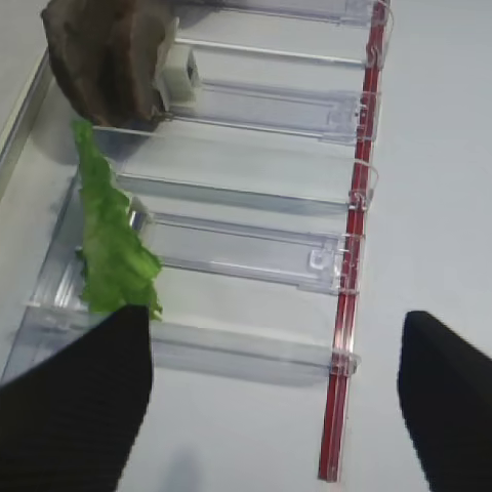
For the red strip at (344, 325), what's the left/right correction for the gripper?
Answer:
right: 37mm
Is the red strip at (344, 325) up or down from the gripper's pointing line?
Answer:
down
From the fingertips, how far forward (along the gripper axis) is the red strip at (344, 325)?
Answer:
about 144mm
